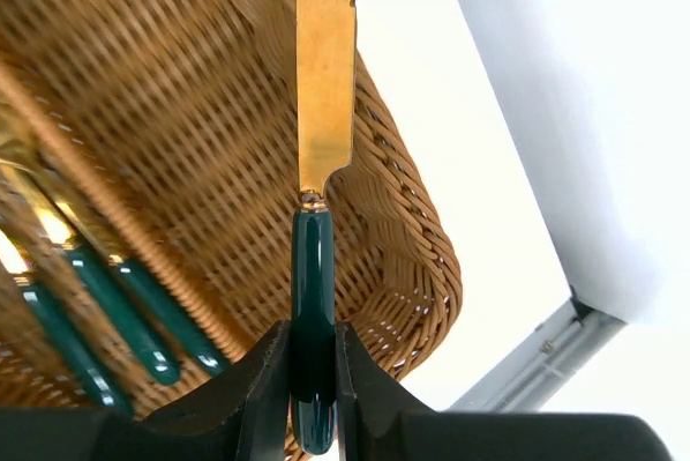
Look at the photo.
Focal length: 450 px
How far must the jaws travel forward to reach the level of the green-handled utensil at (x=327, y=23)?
2.8 cm
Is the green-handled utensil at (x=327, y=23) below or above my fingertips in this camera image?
above
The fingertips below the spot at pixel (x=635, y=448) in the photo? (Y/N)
N
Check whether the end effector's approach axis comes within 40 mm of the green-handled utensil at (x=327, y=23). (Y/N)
N
